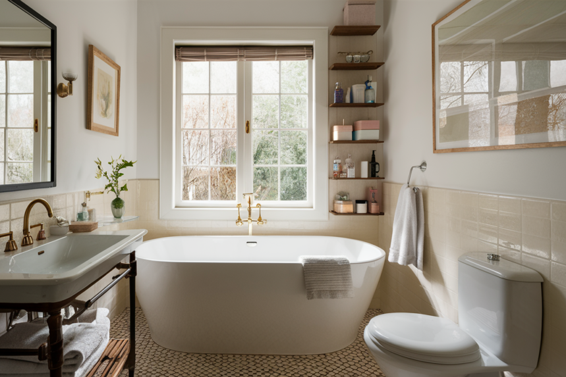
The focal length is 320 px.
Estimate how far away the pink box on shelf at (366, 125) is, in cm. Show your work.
Endpoints: (353, 125), (379, 124)
Physical size ≈ 22.4 cm
Apparent size = √((379 − 353)² + (125 − 124)²) = 26 px
Distance from the camera = focal length × physical size / apparent size = 320 × 22.4 / 26 = 275.7 cm
